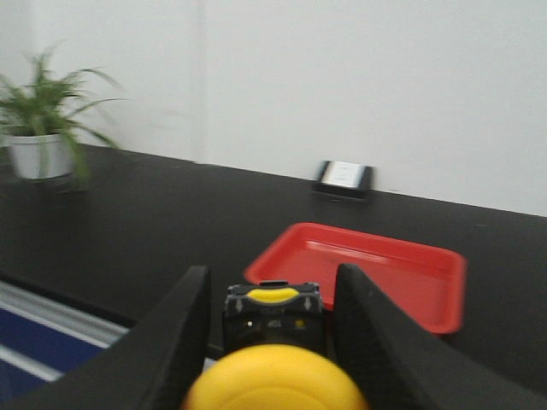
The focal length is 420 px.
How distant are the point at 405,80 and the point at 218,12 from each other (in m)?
0.563

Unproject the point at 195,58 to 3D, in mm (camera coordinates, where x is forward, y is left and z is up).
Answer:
(1310, 242, 412)

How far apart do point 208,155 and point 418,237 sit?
75.7 centimetres

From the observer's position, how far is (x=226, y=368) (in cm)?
8.8

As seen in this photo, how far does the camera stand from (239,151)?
4.452ft

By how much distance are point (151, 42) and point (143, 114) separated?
0.246 metres

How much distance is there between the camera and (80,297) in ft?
2.273

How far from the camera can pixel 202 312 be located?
0.105 metres

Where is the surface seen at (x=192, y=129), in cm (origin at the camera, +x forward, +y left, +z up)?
(140.5, 26.9, 20.7)

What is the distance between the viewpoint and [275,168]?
131.8cm

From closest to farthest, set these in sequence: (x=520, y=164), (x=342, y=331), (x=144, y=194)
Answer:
(x=342, y=331) → (x=520, y=164) → (x=144, y=194)

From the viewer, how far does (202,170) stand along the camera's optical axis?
4.405 feet

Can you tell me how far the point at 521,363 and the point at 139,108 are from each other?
51.63 inches

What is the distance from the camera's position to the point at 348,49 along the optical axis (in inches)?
42.91

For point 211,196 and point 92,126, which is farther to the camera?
point 92,126

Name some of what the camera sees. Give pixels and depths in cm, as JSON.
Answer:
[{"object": "yellow-capped push-button switch", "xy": [273, 376], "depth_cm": 8.5}]

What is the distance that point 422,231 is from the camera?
942 millimetres

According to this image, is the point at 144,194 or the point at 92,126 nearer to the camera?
the point at 144,194
